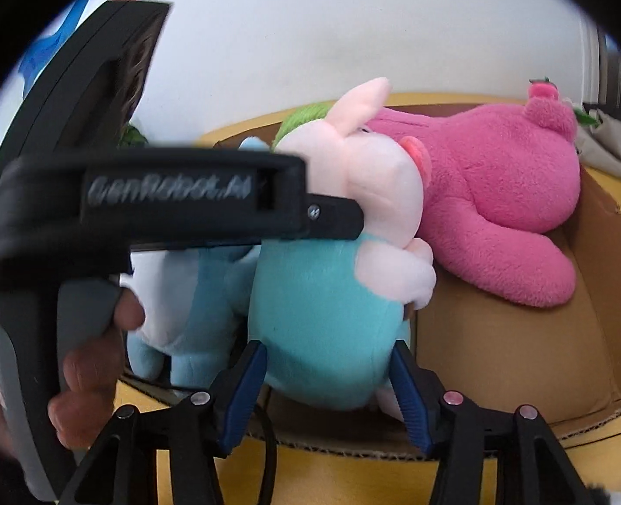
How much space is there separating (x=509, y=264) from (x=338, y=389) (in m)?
0.144

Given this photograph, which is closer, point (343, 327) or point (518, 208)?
point (343, 327)

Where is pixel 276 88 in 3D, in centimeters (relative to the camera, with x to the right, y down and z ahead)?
(-10.9, -50.5, 71.6)

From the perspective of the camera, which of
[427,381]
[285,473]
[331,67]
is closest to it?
[427,381]

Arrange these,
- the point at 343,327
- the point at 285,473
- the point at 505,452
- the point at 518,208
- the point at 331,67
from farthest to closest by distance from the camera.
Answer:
the point at 331,67, the point at 518,208, the point at 285,473, the point at 343,327, the point at 505,452

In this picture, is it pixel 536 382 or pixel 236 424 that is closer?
pixel 236 424

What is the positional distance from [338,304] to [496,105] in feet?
0.682

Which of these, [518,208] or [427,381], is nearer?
[427,381]

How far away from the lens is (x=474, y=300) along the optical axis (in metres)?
0.172

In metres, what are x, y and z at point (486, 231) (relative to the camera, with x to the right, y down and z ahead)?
(0.123, -0.017, 0.159)

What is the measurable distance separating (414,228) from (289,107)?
2.565 ft

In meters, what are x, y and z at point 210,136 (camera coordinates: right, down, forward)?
(-0.351, -0.408, 0.830)

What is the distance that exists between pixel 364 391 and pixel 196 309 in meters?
0.109

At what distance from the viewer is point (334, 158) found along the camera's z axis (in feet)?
0.381

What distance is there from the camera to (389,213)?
4.46 inches

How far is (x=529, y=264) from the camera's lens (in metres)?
0.142

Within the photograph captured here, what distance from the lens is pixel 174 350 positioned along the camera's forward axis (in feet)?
0.499

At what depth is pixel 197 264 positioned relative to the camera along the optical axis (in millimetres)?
157

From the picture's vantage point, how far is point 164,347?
0.490 ft

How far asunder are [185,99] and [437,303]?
1.025 metres

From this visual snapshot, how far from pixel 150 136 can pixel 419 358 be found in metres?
1.251

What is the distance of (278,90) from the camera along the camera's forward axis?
2.363 feet

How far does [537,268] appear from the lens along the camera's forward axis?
139mm
